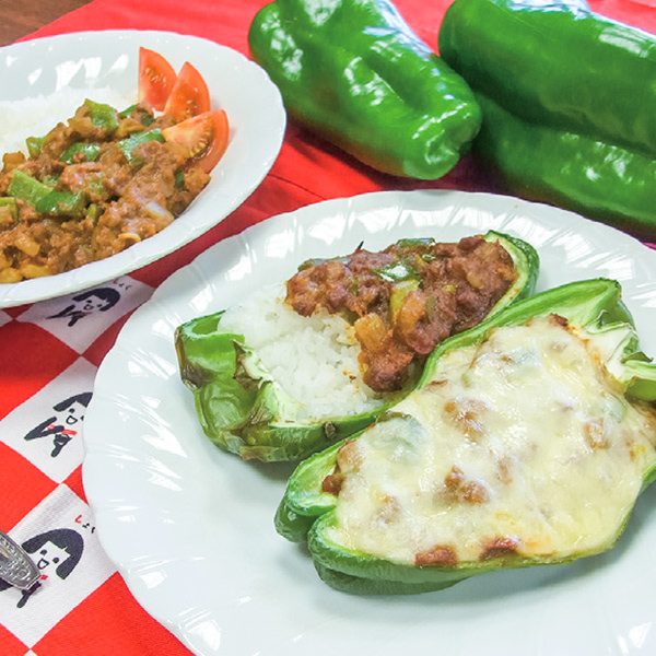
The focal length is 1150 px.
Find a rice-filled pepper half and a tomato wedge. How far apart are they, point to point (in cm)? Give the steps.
Rice-filled pepper half: pixel (339, 340), depth ≈ 45.6 cm
Tomato wedge: pixel (202, 137), depth ≈ 56.0 cm
Gap across the image ≈ 11.8 cm
Depth gap = 56.0 − 45.6 = 10.4 cm
Total distance = √(gap across the image² + depth gap²) = √(11.8² + 10.4²) = 15.7 cm
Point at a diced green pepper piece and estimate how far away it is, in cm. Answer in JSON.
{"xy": [62, 203], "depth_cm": 51.9}
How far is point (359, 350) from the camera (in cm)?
45.2
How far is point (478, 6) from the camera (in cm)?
56.4
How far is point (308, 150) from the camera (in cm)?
61.4
